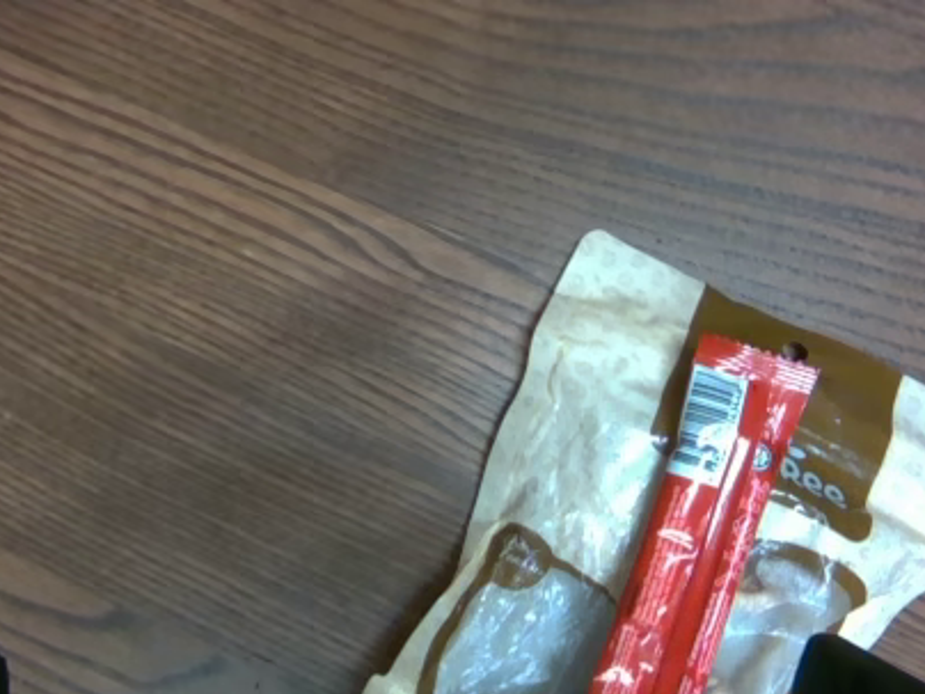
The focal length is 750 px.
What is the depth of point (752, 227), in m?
0.248
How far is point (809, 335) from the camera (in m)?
0.244
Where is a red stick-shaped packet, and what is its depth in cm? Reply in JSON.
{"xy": [749, 388], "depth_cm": 21.2}
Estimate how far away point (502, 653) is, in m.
0.234
